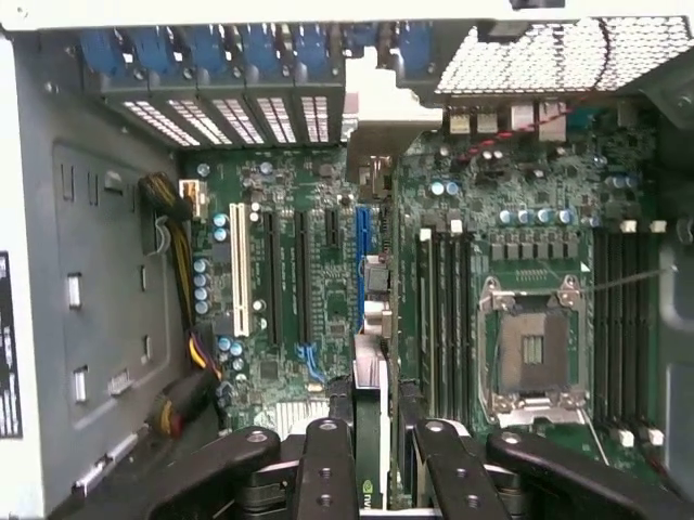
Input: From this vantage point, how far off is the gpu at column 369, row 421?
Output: 13.5 centimeters
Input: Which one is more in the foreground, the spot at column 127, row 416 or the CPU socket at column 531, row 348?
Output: the spot at column 127, row 416
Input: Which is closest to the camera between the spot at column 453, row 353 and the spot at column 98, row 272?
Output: the spot at column 98, row 272
